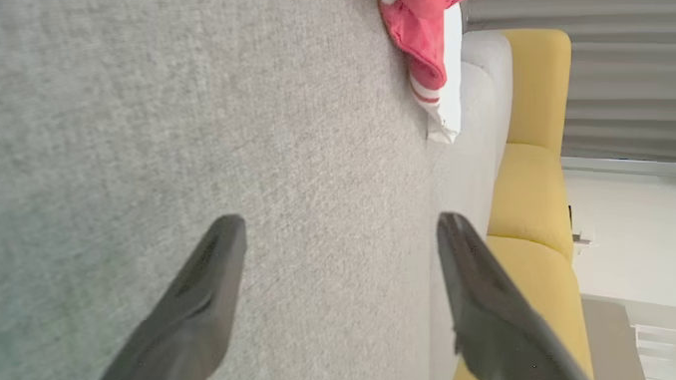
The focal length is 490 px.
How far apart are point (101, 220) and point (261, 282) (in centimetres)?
5.9

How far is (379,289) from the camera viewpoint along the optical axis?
9.63 inches

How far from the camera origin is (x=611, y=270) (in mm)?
2090

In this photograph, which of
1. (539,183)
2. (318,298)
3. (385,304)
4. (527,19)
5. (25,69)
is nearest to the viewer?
(25,69)

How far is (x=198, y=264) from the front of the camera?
9.1cm

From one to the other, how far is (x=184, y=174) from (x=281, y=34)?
5.4 centimetres

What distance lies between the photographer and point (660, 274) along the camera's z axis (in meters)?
2.027

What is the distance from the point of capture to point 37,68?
0.079m

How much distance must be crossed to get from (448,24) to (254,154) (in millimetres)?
224

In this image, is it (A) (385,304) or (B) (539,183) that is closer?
(A) (385,304)

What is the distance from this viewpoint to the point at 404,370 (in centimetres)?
30.9

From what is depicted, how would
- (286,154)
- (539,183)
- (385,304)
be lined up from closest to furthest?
(286,154) → (385,304) → (539,183)

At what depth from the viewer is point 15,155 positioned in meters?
0.077

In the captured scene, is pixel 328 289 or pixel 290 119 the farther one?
pixel 328 289

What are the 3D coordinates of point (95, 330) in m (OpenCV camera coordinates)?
(-0.047, 0.027, 0.094)

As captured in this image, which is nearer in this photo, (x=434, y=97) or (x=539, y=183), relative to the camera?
(x=434, y=97)

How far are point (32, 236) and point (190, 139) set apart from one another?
4.0cm

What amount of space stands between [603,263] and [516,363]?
93.98 inches

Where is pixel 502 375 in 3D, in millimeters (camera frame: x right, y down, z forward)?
(25, 28, 74)

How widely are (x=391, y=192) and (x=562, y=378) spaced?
0.185 metres

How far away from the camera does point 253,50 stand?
129mm

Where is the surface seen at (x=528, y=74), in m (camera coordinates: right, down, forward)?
(1.062, -0.645, 2.705)

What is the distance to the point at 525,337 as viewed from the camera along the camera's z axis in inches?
2.89
